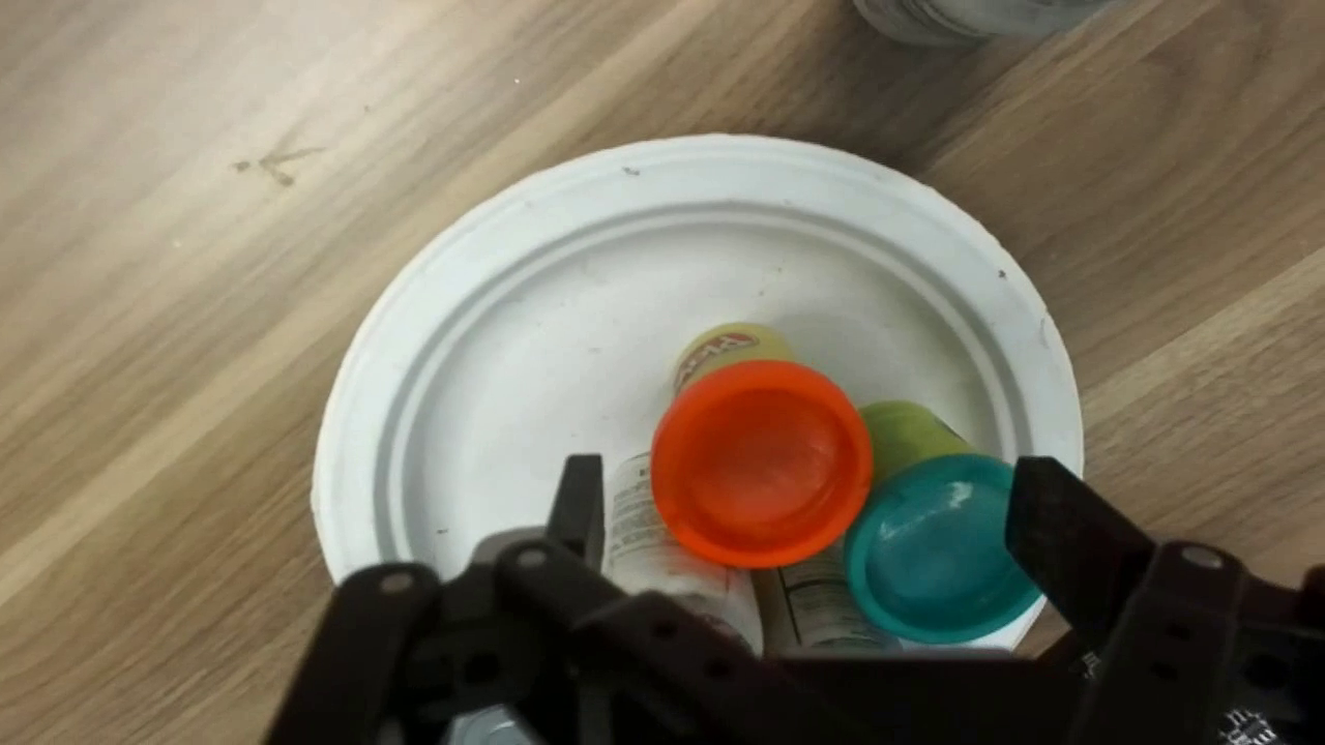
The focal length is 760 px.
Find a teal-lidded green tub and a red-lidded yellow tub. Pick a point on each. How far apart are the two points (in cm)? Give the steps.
Teal-lidded green tub: pixel (943, 548), depth ≈ 18.2 cm
Red-lidded yellow tub: pixel (762, 467), depth ≈ 17.3 cm
Offset in the image plane ≈ 4.9 cm
Depth offset = 18.2 - 17.3 = 0.9 cm
Total distance = √(offset in the image plane² + depth offset²) = √(4.9² + 0.9²) = 5.0 cm
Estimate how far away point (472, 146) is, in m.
0.199
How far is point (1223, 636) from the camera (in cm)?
9.0
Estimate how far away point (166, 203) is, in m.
0.203
